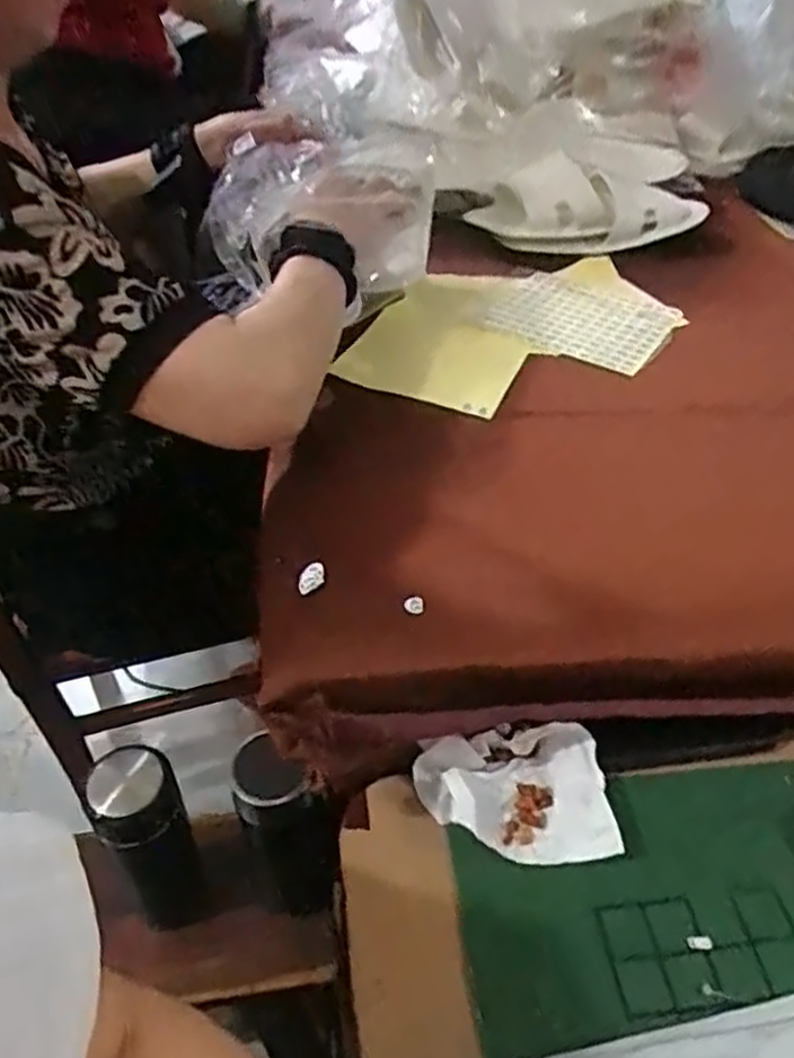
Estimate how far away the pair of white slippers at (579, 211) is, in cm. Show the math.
Edges: (463, 215), (709, 208)
Physical size ≈ 28.8 cm
Apparent size = sqrt((709 - 463)^2 + (215 - 208)^2) = 246 px
Focal length ≈ 760 px
Depth = focal length * physical size / apparent size = 760 * 28.8 / 246 = 89.0 cm
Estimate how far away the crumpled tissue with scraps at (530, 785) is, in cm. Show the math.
Edges: (416, 793), (606, 793)
Physical size ≈ 12.4 cm
Apparent size = 606 - 416 = 190 px
Depth = focal length * physical size / apparent size = 760 * 12.4 / 190 = 49.6 cm
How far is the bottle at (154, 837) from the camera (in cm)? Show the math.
Edges: (118, 746), (174, 928)
Physical size ≈ 14.9 cm
Apparent size = sqrt((174 - 118)^2 + (928 - 746)^2) = 190 px
Depth = focal length * physical size / apparent size = 760 * 14.9 / 190 = 59.6 cm
